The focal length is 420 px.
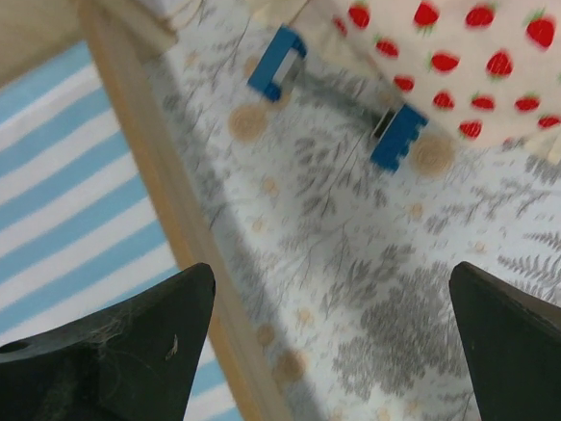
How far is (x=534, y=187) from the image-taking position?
0.34m

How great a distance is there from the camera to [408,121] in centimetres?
34.7

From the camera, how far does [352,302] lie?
0.39 meters

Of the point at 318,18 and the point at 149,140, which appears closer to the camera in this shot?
the point at 149,140

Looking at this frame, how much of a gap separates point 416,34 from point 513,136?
0.11 m

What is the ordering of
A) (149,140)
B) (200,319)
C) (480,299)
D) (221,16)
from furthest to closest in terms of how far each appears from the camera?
(221,16), (149,140), (200,319), (480,299)

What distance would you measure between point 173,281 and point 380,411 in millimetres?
325

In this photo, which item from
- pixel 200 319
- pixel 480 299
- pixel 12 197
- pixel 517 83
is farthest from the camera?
pixel 12 197

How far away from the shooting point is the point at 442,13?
0.25 metres

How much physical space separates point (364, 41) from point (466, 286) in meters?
0.21

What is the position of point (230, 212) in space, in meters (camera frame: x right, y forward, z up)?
(-0.048, 0.425, -0.002)

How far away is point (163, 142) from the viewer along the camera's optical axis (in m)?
0.34

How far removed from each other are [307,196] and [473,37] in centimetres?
20.5

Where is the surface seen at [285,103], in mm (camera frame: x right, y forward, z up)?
(6, 412, 104)

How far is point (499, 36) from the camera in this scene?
238 millimetres

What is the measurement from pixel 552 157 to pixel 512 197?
0.05 metres

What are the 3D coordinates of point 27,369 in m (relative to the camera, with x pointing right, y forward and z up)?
(-0.037, 0.065, -0.023)

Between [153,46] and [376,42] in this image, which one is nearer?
[376,42]

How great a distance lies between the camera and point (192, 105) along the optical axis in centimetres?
44.1

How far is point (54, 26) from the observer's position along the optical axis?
366 millimetres

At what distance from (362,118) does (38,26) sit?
275mm

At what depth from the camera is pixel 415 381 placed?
0.37m

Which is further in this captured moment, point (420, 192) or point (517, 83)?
point (420, 192)
